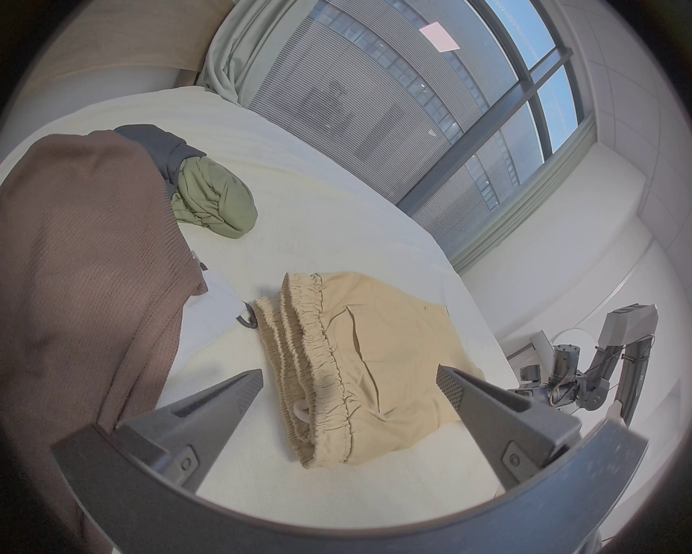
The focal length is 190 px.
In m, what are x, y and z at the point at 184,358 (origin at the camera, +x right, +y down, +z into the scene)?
(-0.115, 0.058, 0.101)

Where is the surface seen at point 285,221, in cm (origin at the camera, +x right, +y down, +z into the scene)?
(-9.8, -9.3, 29.3)

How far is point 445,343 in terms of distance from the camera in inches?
13.17

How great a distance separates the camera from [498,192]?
4.491ft

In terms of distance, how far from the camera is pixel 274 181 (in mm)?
343

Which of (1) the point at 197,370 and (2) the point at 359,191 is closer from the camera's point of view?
(1) the point at 197,370

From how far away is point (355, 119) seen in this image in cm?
93.3

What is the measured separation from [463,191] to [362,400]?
5.728ft

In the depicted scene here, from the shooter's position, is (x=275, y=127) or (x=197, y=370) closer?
(x=197, y=370)

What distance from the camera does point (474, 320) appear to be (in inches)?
28.30

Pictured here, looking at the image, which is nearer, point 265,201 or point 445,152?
point 265,201

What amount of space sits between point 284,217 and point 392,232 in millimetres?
478

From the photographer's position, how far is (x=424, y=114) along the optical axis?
0.937 metres

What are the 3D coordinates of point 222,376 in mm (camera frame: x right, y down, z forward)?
(-95, 76, 118)

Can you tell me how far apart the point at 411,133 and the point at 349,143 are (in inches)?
17.44

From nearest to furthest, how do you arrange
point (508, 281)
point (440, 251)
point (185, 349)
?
point (185, 349), point (440, 251), point (508, 281)

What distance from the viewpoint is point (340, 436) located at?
4.17 inches

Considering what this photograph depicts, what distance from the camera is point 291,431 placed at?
121mm

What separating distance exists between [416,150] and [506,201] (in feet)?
3.369

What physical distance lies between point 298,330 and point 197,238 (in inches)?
6.14

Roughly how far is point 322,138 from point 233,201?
110.4 cm

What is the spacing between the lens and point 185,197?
159mm

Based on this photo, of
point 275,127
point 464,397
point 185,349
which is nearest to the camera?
point 464,397
